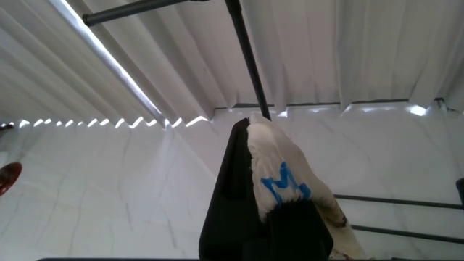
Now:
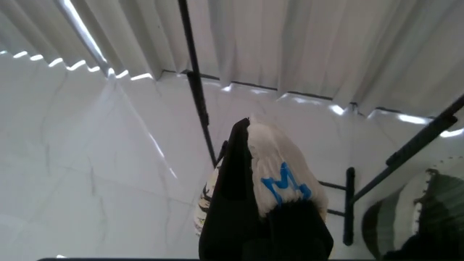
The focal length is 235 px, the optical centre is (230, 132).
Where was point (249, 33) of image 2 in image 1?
[296, 54]
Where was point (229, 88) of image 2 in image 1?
[286, 112]
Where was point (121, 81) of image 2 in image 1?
[177, 129]
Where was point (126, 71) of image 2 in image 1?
[180, 119]
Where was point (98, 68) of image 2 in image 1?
[155, 121]
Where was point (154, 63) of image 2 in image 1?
[205, 104]
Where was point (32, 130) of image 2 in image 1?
[112, 190]
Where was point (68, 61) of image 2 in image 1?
[129, 120]
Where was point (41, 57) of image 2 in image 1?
[108, 121]
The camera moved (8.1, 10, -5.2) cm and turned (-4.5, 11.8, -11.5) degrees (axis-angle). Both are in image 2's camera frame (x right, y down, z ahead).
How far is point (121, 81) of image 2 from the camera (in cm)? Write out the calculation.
In image 1: (177, 129)
Lens distortion: small
Corrected for the turn = (177, 129) rotated by (4.5, -11.8, 11.5) degrees = (126, 93)
Parallax in y = 93 - 81 = 12 px
Pixels from centre = 93 - 132 = -39 px
Depth = (focal length * move down - pixels from centre * move ahead) / parallax = (235 * 10 - (-39) * (-5.2)) / 12 = (2350 - 202.8) / 12 = 2147.2 / 12 = 178.9 cm
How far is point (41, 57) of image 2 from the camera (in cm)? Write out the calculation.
In image 1: (108, 121)
Lens distortion: small
Corrected for the turn = (108, 121) rotated by (4.5, -11.8, 11.5) degrees = (44, 66)
Parallax in y = 66 - 57 = 9 px, too small to triangulate
Depth by eye ~ 195.0 cm
